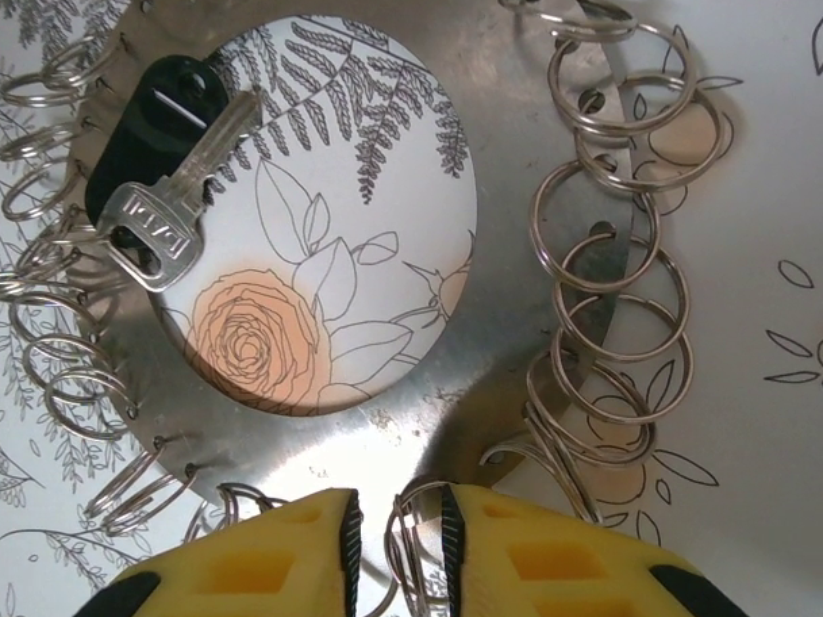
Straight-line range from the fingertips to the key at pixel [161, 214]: 0.091 metres.
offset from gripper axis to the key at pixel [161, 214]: Left 0.058 metres; up 0.038 metres.
